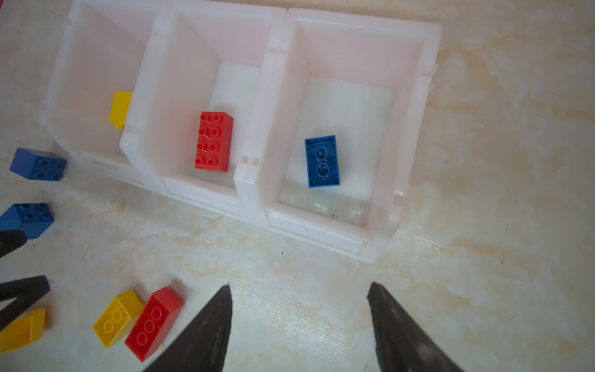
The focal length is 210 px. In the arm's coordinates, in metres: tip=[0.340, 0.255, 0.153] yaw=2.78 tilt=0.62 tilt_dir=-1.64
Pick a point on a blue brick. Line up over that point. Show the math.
Blue brick: at (321, 148)
Spot straight below the gripper: (319, 249)
Error right in the picture: about 0.003 m
Error up in the picture: about 0.094 m
Picture right, in the arm's axes = (cos(yaw), sin(yaw)) = (cos(2.78), sin(2.78)) = (-0.935, 0.354)
Picture up, in the arm's axes = (-sin(yaw), cos(yaw)) = (-0.354, -0.935)
Move = error right * picture right + error up * picture up = 0.003 * (-0.935, 0.354) + 0.094 * (-0.354, -0.935) = (-0.036, -0.087) m
Target = tip + move = (0.340, 0.255) + (-0.036, -0.087) = (0.304, 0.168) m
Distance to move = sqrt((-0.036)^2 + (-0.087)^2) = 0.094 m
Lined up already (within 0.02 m)? 0.094 >= 0.02, so no
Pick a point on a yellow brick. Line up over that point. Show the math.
Yellow brick: at (116, 321)
Spot straight below the gripper: (319, 249)
Error right in the picture: about -0.241 m
Error up in the picture: about -0.086 m
Picture right, in the arm's axes = (cos(yaw), sin(yaw)) = (cos(2.78), sin(2.78)) = (-0.935, 0.354)
Picture up, in the arm's axes = (-sin(yaw), cos(yaw)) = (-0.354, -0.935)
Move = error right * picture right + error up * picture up = -0.241 * (-0.935, 0.354) + (-0.086) * (-0.354, -0.935) = (0.256, -0.005) m
Target = tip + move = (0.340, 0.255) + (0.256, -0.005) = (0.596, 0.250) m
Distance to move = sqrt(0.256^2 + (-0.005)^2) = 0.256 m
Lined up already (within 0.02 m)? 0.256 >= 0.02, so no
